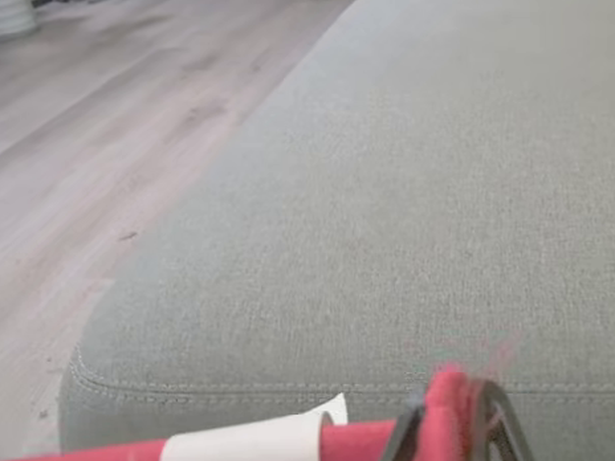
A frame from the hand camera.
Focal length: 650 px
What's the z-distance of the surface at <55, 318> from the camera? Round it. Answer in a sentence.
The photo places the surface at <55, 318> at a depth of 1.1 metres.
What distance separates the surface at <137, 32> from the camera? Round it. Answer in a sentence.
From the lens, the surface at <137, 32> is about 2.9 metres away.
Estimate the distance from the camera to the surface at <293, 29>. Round it. Answer in a sentence.
Along the camera's viewing axis, the surface at <293, 29> is 2.6 metres out.
How far apart, point to point, are the surface at <55, 318> and the surface at <137, 32>? Round it. Answer in a sentence.
Measured in 3D, the distance from the surface at <55, 318> to the surface at <137, 32> is 2.0 metres.
Distance from the surface at <163, 274> to the surface at <104, 45>? Round it. Answer in a sentence.
The 3D distance between the surface at <104, 45> and the surface at <163, 274> comes to 2.5 metres.
